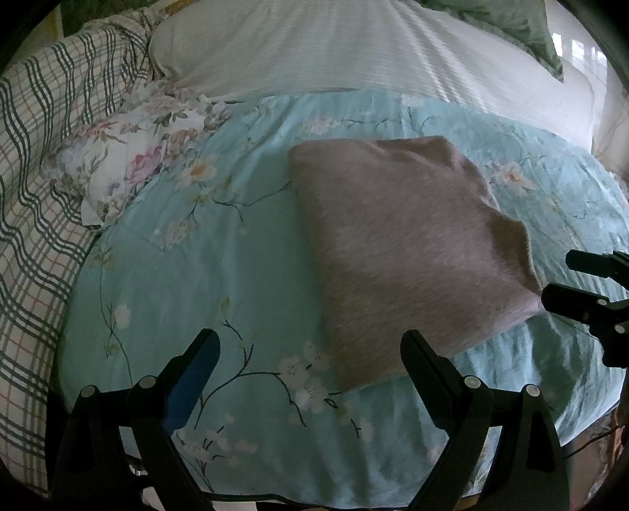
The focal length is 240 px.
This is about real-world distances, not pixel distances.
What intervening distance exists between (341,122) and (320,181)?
24.5 centimetres

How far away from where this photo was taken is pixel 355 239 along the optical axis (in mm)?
191

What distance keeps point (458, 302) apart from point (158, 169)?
0.53 m

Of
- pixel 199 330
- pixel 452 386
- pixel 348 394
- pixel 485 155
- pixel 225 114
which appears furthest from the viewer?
pixel 225 114

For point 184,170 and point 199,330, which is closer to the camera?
point 199,330

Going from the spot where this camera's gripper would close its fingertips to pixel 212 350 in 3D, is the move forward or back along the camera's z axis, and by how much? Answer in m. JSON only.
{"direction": "back", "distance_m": 0.035}

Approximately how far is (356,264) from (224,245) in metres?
0.16

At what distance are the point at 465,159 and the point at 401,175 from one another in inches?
3.97

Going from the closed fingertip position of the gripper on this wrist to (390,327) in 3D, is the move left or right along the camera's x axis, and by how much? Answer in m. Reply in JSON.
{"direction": "right", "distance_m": 0.056}

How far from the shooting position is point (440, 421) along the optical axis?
6.1cm

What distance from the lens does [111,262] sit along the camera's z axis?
0.27 m

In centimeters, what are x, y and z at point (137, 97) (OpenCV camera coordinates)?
(-42.0, -40.8, 37.2)

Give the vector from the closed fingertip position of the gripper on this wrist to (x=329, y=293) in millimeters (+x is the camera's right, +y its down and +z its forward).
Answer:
(15, -13, 50)

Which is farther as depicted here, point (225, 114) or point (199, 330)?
point (225, 114)

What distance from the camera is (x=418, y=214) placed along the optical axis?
0.655 ft

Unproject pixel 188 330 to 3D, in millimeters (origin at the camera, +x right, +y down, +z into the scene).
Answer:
(-115, 62, 207)

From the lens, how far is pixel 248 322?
20.6cm

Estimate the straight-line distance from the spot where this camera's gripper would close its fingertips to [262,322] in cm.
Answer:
8.6

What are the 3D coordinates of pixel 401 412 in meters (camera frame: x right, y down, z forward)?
(0.068, 0.109, 0.147)

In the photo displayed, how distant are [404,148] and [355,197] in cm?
13.4

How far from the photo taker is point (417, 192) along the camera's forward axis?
0.21 m

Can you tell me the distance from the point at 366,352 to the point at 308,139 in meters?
0.35

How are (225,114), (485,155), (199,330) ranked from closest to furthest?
(199,330) < (485,155) < (225,114)

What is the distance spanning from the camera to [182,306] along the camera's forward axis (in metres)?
0.22

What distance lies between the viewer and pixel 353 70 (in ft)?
1.33

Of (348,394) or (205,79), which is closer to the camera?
(348,394)

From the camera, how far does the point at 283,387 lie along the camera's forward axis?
0.17 metres
